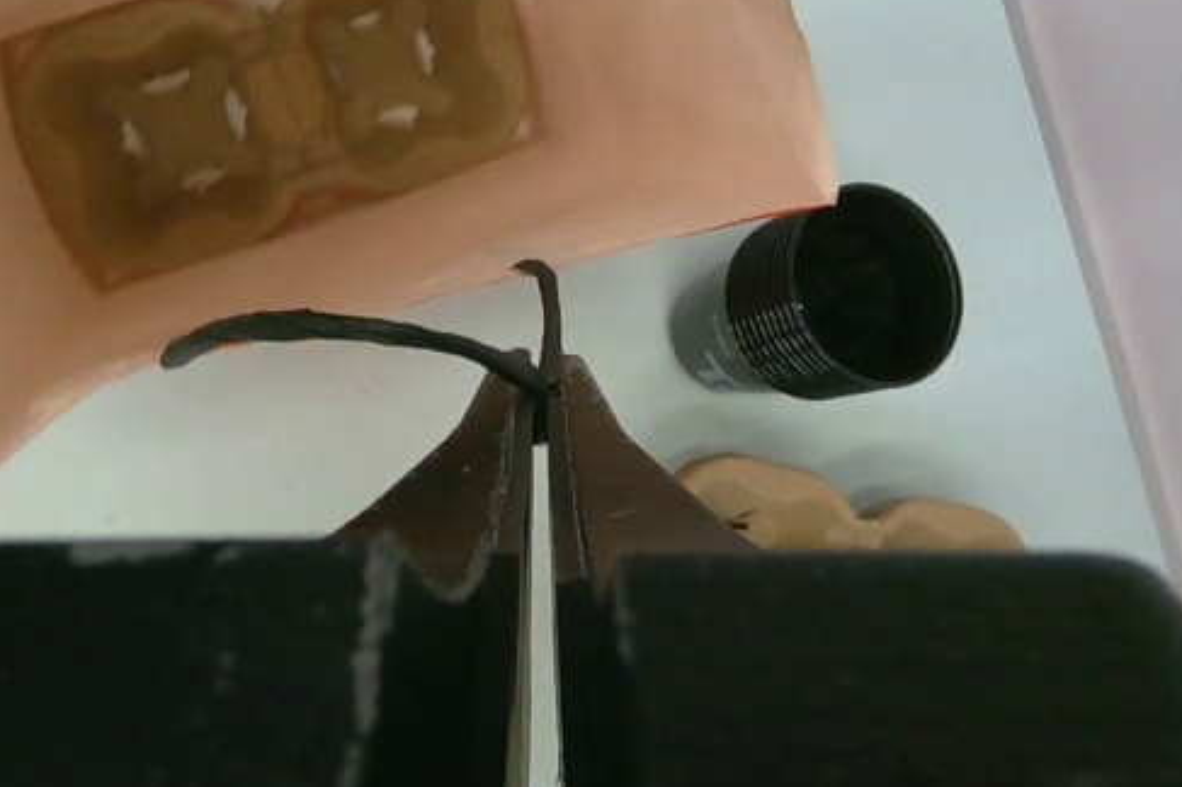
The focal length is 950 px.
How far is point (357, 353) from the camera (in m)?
0.469
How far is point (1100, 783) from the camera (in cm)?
3.0
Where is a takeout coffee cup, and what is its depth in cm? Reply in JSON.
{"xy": [824, 295], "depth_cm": 47.8}
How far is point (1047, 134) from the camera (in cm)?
65.8
